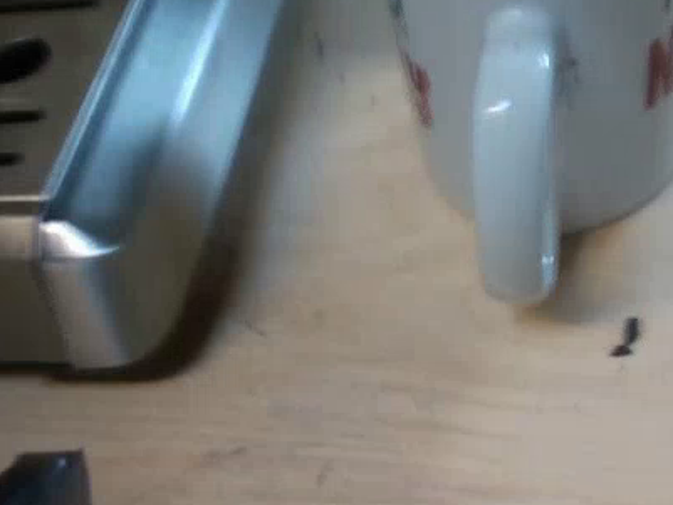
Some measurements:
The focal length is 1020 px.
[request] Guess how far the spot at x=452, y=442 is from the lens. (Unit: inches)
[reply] Approximately 10.2 inches.
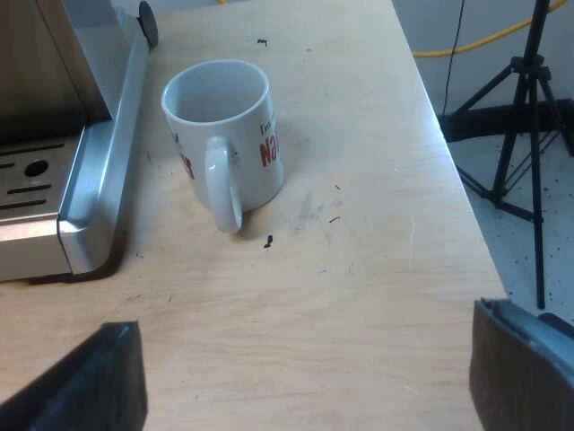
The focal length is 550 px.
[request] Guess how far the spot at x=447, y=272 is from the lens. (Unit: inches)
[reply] Approximately 15.7 inches.
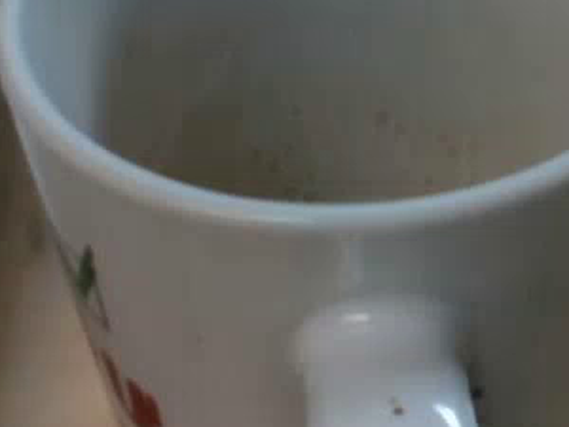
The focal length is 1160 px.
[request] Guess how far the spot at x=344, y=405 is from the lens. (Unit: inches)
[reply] Approximately 4.2 inches.
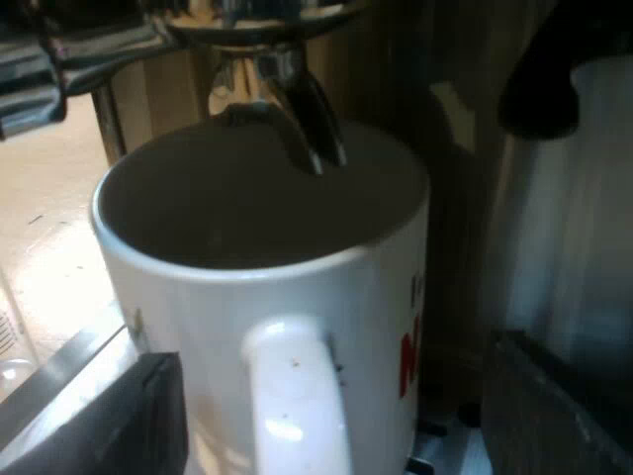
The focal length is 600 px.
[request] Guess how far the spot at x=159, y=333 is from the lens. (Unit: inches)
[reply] Approximately 5.4 inches.
